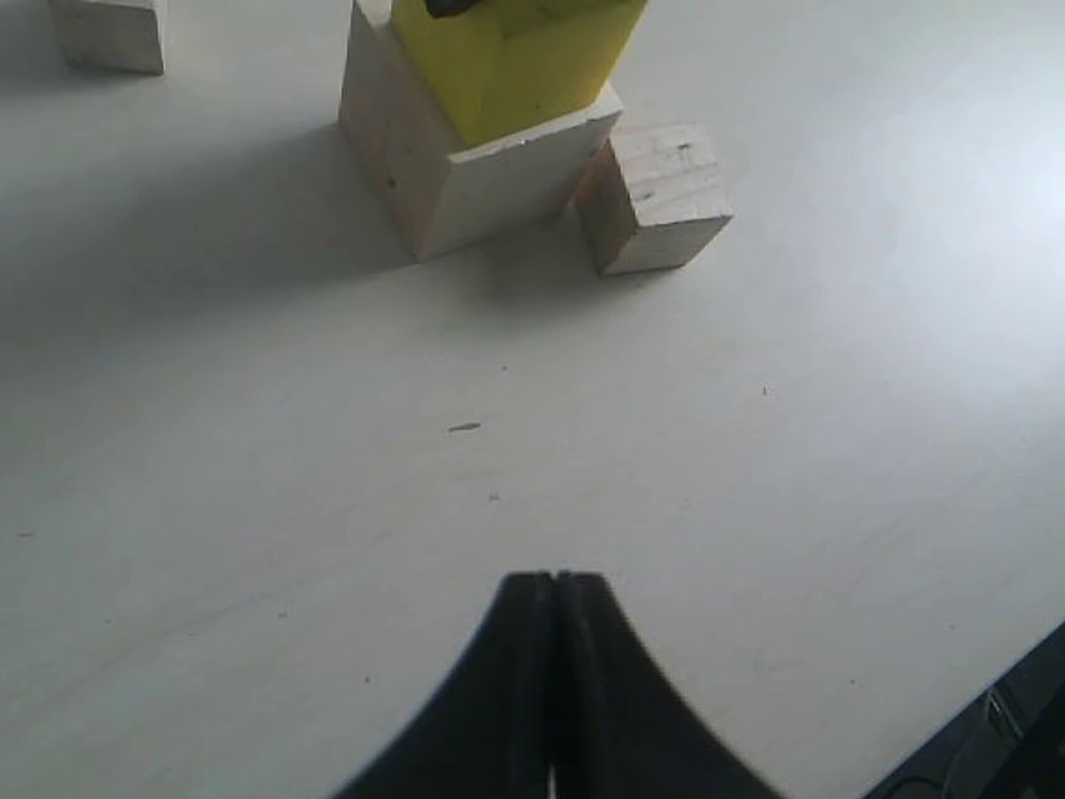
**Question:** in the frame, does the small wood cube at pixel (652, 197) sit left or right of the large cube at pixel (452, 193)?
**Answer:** right

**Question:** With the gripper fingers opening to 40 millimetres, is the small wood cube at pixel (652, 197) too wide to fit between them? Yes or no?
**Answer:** Yes.

